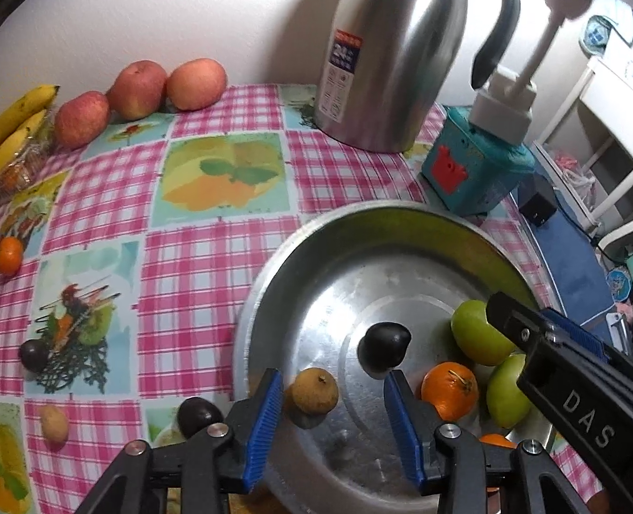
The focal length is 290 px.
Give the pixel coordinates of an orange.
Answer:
[10, 255]

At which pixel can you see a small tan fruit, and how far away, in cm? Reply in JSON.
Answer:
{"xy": [314, 390], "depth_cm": 13.7}

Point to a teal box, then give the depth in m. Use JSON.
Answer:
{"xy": [474, 177], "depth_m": 0.214}

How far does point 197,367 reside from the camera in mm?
154

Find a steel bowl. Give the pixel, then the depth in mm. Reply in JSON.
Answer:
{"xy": [278, 279], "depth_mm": 160}

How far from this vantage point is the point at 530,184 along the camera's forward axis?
11.15 inches

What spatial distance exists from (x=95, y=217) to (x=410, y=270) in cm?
27.3

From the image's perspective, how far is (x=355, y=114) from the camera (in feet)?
0.845

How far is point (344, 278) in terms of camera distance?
19.7 cm

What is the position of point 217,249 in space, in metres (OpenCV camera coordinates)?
(-0.071, -0.007, 0.198)

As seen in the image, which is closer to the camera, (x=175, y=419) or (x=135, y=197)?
(x=175, y=419)

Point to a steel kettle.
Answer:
(386,56)

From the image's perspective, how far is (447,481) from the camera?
2.02 inches

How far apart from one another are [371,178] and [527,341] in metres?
0.200

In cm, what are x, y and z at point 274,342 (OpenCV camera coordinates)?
(-2.4, 4.8, 15.4)

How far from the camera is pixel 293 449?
0.413 ft

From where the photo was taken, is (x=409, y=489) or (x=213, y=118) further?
(x=213, y=118)

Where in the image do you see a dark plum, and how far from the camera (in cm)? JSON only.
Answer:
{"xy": [383, 345], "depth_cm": 15.7}

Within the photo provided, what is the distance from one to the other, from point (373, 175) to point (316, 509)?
0.868ft

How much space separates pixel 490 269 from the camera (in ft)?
0.662

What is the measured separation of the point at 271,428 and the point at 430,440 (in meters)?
0.055

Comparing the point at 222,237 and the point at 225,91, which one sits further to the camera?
the point at 225,91

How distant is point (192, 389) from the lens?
14.6cm
